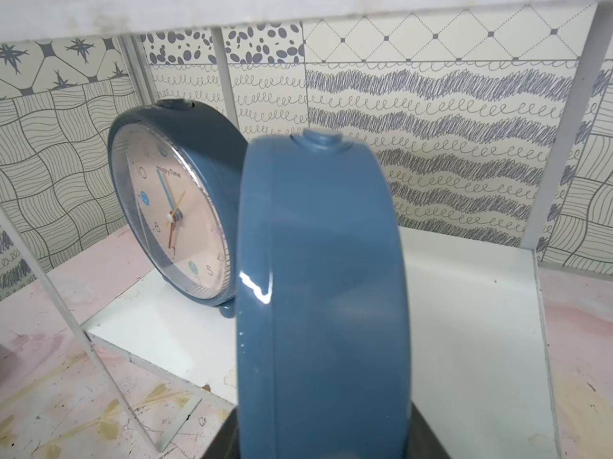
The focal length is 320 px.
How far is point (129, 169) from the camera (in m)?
0.22
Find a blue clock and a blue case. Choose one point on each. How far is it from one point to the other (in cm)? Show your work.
Blue clock: at (175, 144), depth ≈ 15.8 cm
Blue case: at (324, 332), depth ≈ 6.9 cm
Offset in the image plane ≈ 9.5 cm
Depth offset = 15.8 − 6.9 = 8.9 cm
Distance = √(offset in the image plane² + depth offset²) = √(9.5² + 8.9²) = 13.0 cm
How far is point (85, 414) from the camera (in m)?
0.35
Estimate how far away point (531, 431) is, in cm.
15.1
